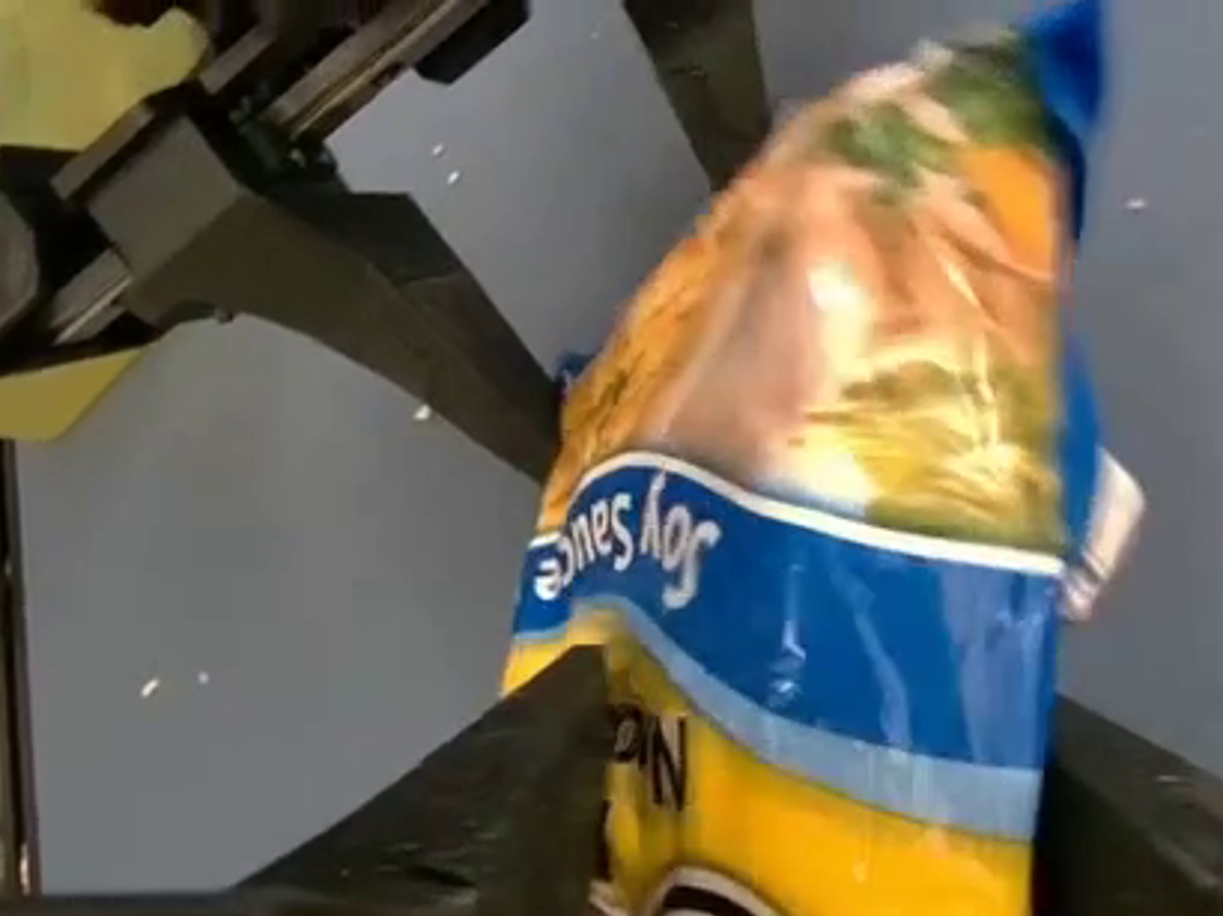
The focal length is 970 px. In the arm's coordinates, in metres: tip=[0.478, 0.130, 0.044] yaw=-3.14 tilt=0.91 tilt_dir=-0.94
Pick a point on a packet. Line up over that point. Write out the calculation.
Packet: at (863, 511)
Spot straight below the gripper: (796, 695)
Offset right in the image ≈ 0.024 m
Offset up in the image ≈ 0.008 m
Image right, in the arm's axes = (cos(yaw), sin(yaw)) = (cos(-3.14), sin(-3.14)) = (-1.000, -0.002)
Image up, in the arm's axes = (-sin(yaw), cos(yaw)) = (0.002, -1.000)
Move = offset right × image right + offset up × image up = 0.024 × (-1.000, -0.002) + 0.008 × (0.002, -1.000) = (-0.024, -0.008) m
Target = tip + move = (0.478, 0.130) + (-0.024, -0.008) = (0.454, 0.122) m
Distance to move = √((-0.024)² + (-0.008)²) = 0.025 m
Already lined up (within 0.02 m)? 0.025 ≥ 0.02, so no
